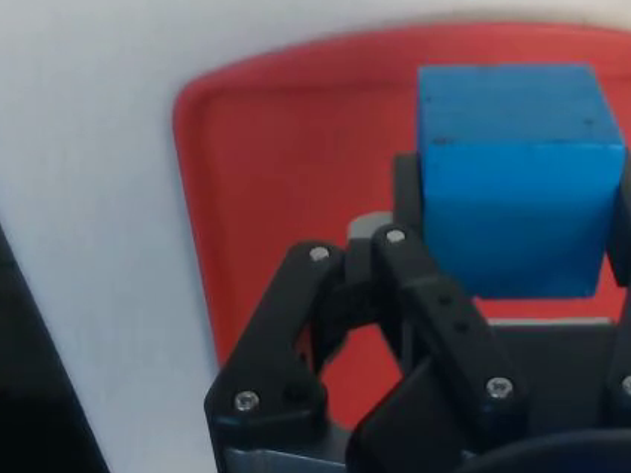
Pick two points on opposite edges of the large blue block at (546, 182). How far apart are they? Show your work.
Actual size ≈ 4.3 cm
Endpoints: (421, 182), (619, 182)
Size in pixels = 619 − 421 = 198 px
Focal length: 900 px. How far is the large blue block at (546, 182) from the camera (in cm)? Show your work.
Depth = focal length × actual size ÷ size in pixels = 900 × 4.3 ÷ 198 = 19.5 cm
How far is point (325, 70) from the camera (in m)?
0.376
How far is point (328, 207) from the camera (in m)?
0.440
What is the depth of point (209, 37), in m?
0.392
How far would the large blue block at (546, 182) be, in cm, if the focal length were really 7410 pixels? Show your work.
Depth = focal length × actual size ÷ size in pixels = 7410 × 4.3 ÷ 198 = 160.9 cm
